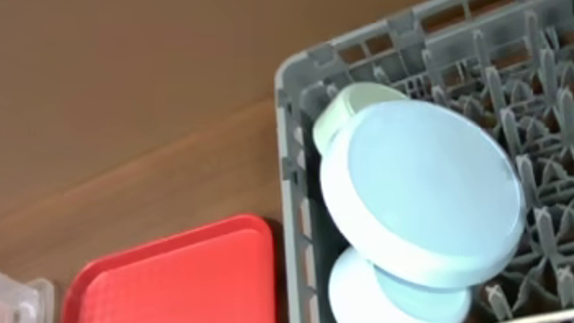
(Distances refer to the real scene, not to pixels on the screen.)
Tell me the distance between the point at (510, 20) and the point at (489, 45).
Approx. 1.3 inches

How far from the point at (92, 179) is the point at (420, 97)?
Approx. 19.9 inches

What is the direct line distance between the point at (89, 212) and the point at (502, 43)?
Approx. 23.7 inches

